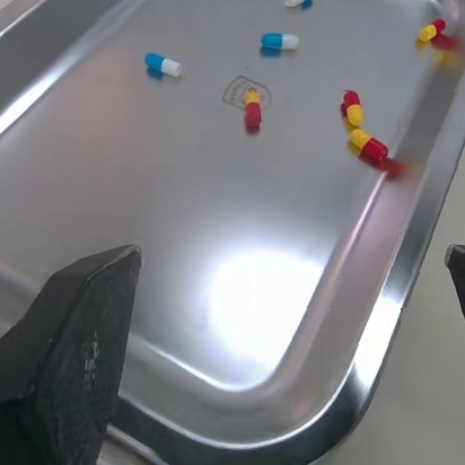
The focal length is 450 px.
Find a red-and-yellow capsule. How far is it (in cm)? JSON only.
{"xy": [352, 105], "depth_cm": 21.5}
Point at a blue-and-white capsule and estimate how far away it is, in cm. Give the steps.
Position in the image: (277, 42)
Endpoints: (261, 41), (298, 41)
Size in the image = 298 − 261 = 37 px
Actual size ≈ 2.0 cm
Depth = focal length × actual size / size in the image = 450 × 2.0 / 37 = 24.3 cm
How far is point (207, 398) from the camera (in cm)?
14.7
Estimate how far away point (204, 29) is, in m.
0.247
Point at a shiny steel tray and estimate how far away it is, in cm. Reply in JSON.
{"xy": [44, 155], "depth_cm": 19.8}
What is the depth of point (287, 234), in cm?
18.6
